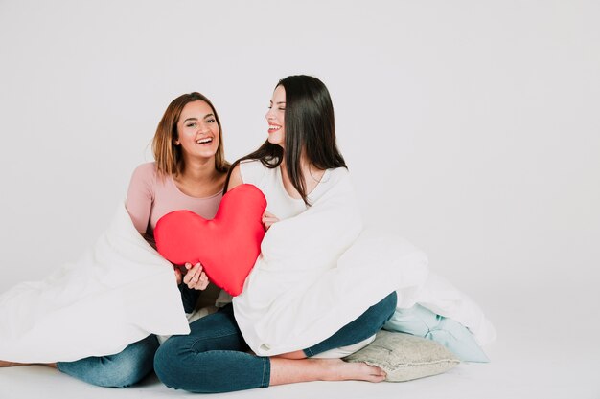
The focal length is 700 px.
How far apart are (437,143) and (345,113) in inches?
26.4

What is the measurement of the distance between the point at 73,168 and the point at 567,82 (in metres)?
3.34

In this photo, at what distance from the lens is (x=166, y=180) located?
307 cm

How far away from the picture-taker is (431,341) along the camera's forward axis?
9.13 ft

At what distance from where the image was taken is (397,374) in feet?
8.52

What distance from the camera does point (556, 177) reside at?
4723 mm

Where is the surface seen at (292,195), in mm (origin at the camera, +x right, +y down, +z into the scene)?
(-30, -16, 2902)

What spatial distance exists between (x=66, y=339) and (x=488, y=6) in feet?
11.9

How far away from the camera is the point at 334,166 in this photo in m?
2.92

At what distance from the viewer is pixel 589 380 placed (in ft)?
8.79

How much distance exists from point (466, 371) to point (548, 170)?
7.74ft

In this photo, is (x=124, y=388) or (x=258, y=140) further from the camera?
(x=258, y=140)

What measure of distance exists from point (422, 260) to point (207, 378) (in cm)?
90

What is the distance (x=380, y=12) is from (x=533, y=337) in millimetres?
2479

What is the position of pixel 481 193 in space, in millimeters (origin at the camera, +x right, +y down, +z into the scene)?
(1206, -38, 4652)

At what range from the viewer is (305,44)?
184 inches

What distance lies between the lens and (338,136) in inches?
184

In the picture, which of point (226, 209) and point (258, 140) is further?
point (258, 140)

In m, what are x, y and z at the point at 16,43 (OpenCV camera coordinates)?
(-1.81, -1.00, 4.49)

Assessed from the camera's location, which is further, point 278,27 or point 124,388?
point 278,27

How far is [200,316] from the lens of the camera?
292cm
